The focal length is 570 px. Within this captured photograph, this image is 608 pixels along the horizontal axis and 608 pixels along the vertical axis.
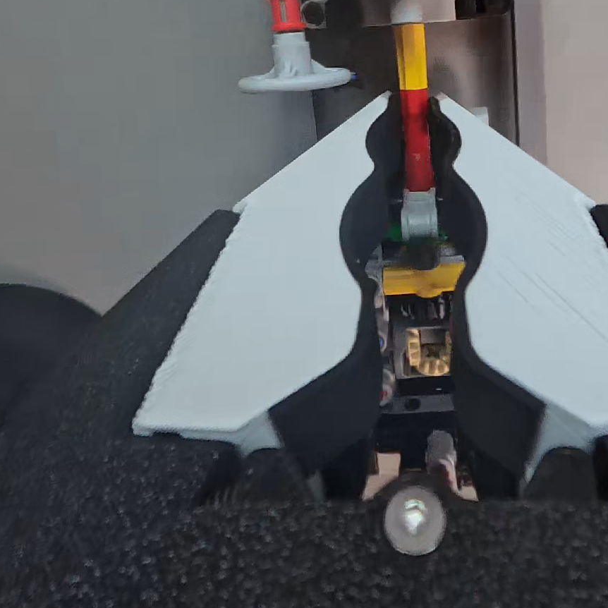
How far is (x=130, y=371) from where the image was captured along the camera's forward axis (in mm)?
79

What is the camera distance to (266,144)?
17.2 centimetres

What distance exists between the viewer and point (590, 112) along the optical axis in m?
0.152

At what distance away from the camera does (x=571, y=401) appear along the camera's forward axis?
6.6 cm

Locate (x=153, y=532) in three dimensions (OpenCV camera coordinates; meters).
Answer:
(-0.012, 0.019, 0.061)

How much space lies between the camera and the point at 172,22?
0.521 ft

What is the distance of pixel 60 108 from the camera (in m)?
0.176

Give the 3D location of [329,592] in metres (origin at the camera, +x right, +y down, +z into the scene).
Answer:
(0.003, 0.023, 0.055)

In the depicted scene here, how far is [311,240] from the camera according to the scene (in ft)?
0.298

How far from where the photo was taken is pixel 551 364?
0.070m

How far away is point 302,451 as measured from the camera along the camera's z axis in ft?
0.253
